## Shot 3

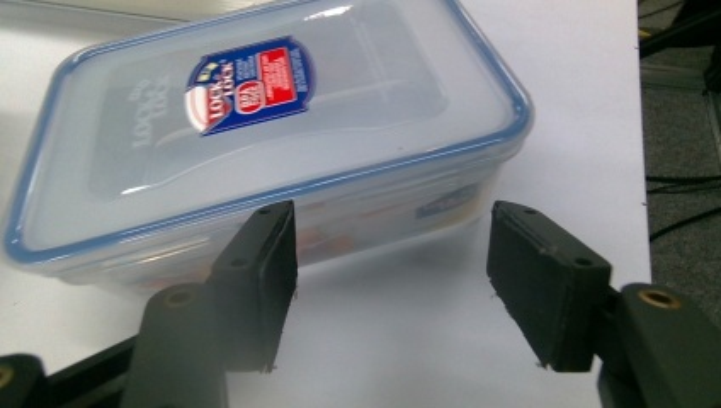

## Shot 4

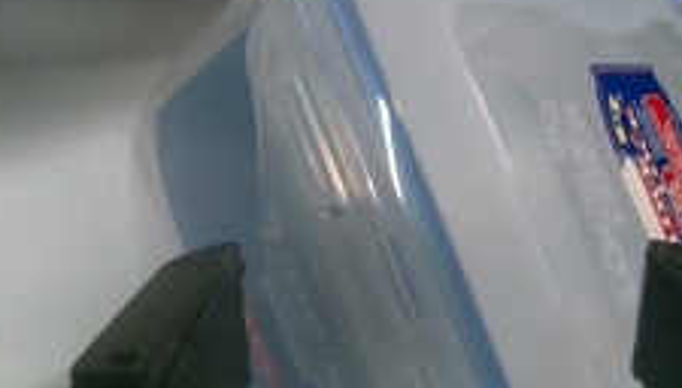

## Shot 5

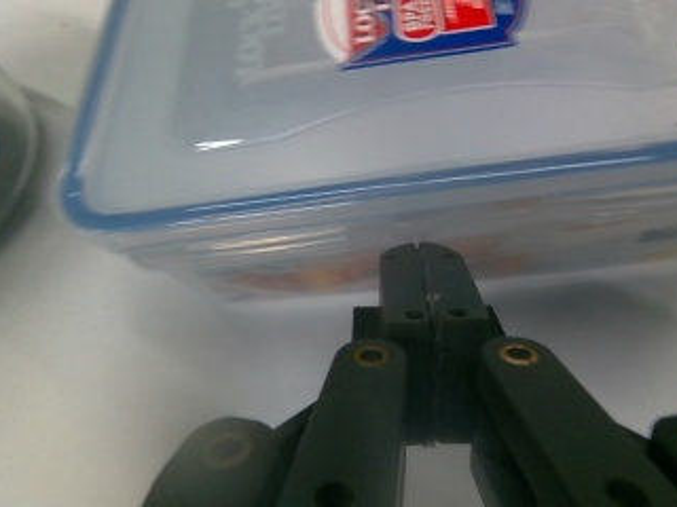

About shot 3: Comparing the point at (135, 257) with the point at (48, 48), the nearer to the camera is the point at (135, 257).
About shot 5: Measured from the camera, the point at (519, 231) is 4 inches away.
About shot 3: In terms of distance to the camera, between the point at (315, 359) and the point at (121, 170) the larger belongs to the point at (315, 359).
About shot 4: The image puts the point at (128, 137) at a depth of 6 inches.
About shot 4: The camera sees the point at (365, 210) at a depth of 3 inches.
